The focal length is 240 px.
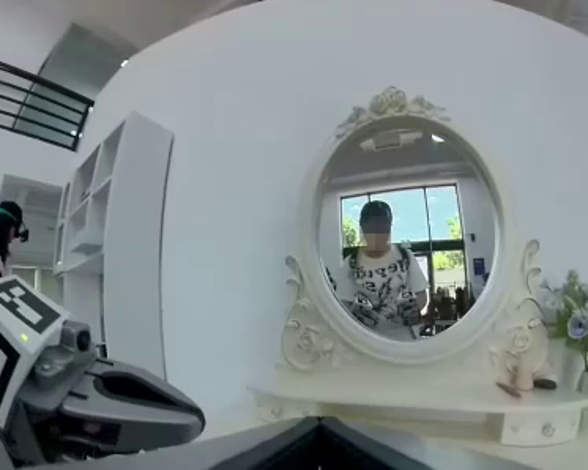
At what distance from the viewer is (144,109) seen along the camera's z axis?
4.803 ft

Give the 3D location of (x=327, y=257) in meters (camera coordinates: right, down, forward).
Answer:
(0.086, 0.058, 0.619)

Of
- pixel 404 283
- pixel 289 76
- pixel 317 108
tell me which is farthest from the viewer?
pixel 289 76

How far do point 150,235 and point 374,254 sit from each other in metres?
0.908

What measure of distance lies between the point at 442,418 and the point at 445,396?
97 mm

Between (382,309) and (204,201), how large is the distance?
73.4cm

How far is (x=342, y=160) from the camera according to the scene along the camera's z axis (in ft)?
2.161

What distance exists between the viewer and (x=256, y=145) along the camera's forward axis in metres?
0.827

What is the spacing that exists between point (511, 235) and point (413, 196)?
251 millimetres

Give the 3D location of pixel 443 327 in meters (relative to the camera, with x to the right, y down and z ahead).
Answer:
(0.344, 0.198, 0.453)

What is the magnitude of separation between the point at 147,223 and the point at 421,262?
3.415ft

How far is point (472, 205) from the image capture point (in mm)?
496

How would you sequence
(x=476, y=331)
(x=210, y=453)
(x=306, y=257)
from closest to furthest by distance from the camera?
(x=210, y=453), (x=476, y=331), (x=306, y=257)

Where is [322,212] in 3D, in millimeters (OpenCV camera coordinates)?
(76, -63, 655)

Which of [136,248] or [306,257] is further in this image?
[136,248]

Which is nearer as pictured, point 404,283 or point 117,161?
point 404,283

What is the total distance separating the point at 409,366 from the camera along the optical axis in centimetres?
43.1

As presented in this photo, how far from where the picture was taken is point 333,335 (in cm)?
53.1

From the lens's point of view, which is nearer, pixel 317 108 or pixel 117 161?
pixel 317 108

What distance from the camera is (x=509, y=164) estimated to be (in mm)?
443

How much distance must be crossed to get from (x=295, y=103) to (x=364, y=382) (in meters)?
0.858

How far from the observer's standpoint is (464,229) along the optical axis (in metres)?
0.496

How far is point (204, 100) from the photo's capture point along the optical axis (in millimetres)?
1082
